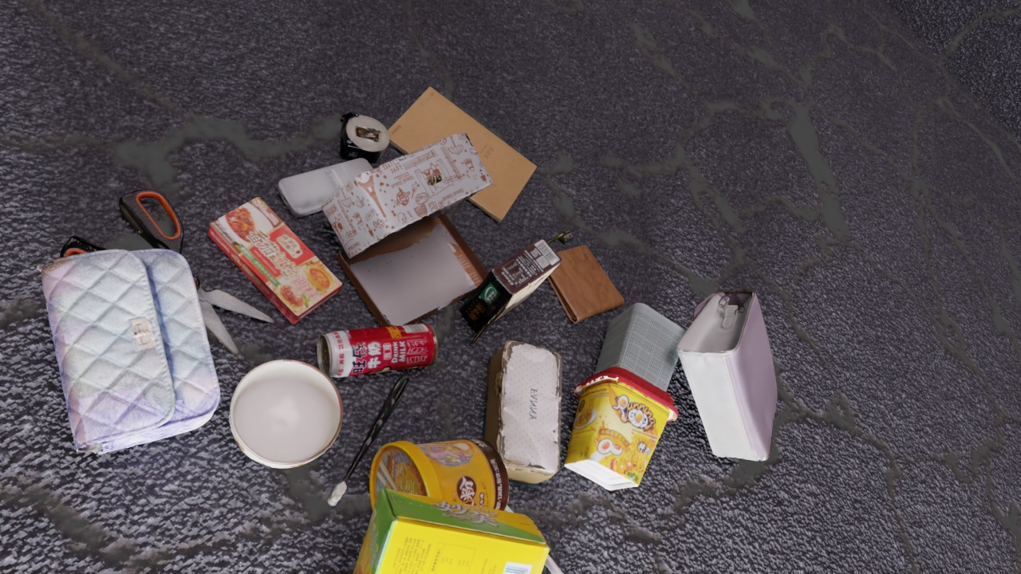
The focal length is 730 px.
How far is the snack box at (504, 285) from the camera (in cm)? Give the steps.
Edges: (464, 320), (552, 249)
True size: about 14.8 cm
Size in the image = sqrt((552 - 464)^2 + (320 - 249)^2) = 113 px
Distance = focal length * true size / size in the image = 730 * 14.8 / 113 = 95.6 cm
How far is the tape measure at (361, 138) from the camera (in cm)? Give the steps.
Edges: (368, 116), (368, 162)
True size: about 6.4 cm
Size in the image = 162 - 116 = 46 px
Distance = focal length * true size / size in the image = 730 * 6.4 / 46 = 101.6 cm
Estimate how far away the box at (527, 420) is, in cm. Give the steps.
Edges: (521, 342), (521, 482)
True size: about 17.4 cm
Size in the image = 482 - 342 = 140 px
Distance = focal length * true size / size in the image = 730 * 17.4 / 140 = 90.7 cm
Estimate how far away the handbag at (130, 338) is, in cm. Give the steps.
Edges: (109, 250), (151, 442)
True size: about 19.5 cm
Size in the image = sqrt((151 - 109)^2 + (442 - 250)^2) = 197 px
Distance = focal length * true size / size in the image = 730 * 19.5 / 197 = 72.3 cm
